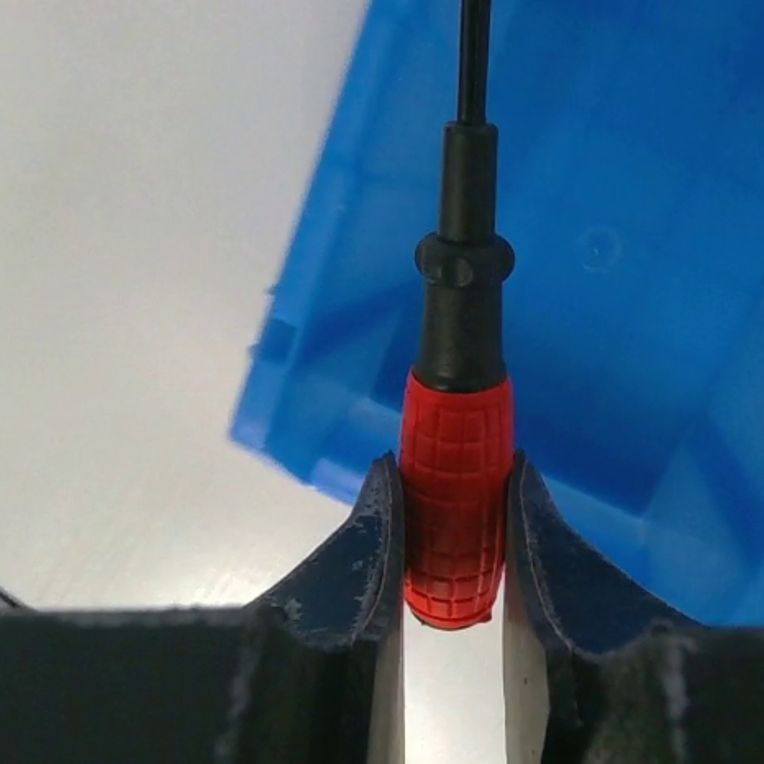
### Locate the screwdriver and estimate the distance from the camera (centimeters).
(458, 477), 13.0 cm

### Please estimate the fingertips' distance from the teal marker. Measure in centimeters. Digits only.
can't see any teal marker

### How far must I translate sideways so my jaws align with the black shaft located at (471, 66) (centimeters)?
0.2 to the right

